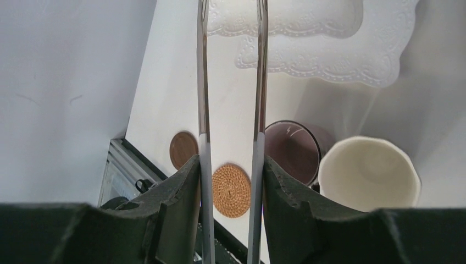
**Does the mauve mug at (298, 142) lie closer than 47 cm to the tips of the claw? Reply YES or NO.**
YES.

